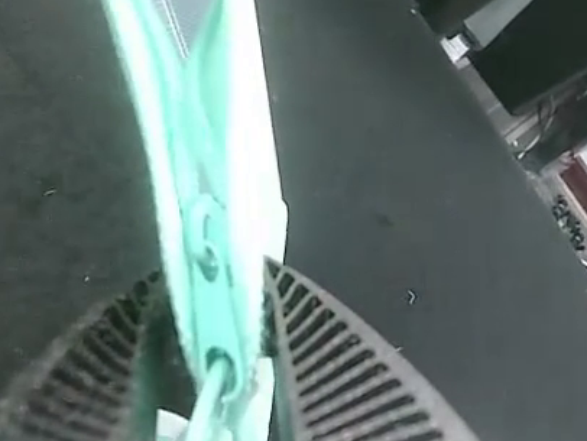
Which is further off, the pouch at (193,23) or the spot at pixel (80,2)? the spot at pixel (80,2)
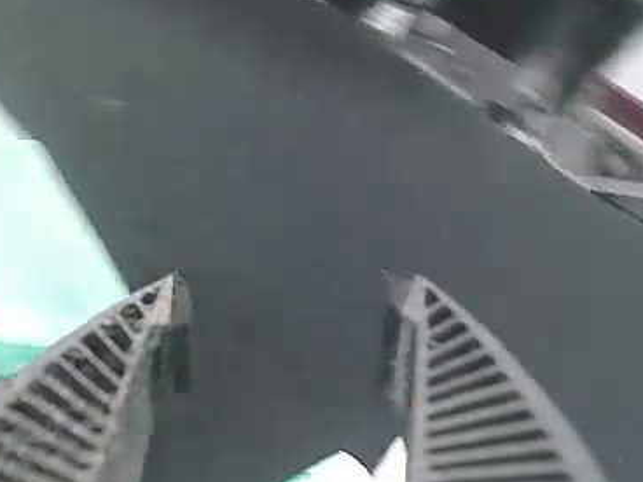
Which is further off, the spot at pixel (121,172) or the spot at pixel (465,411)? the spot at pixel (121,172)
